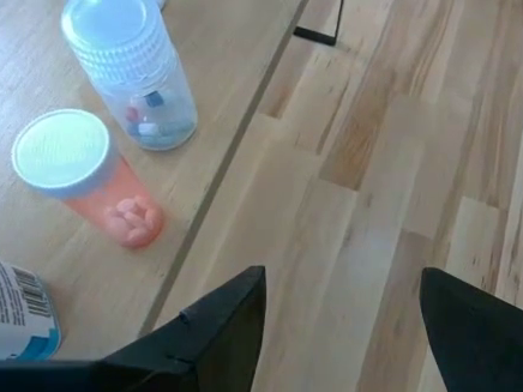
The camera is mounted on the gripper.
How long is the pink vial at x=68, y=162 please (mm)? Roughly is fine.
Around 60 millimetres, longest side.

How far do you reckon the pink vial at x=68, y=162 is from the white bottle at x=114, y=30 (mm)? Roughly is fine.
roughly 52 millimetres

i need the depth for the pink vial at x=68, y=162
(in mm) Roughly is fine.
It's about 111 millimetres away.

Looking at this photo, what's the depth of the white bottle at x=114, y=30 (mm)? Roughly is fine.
It's about 131 millimetres away.

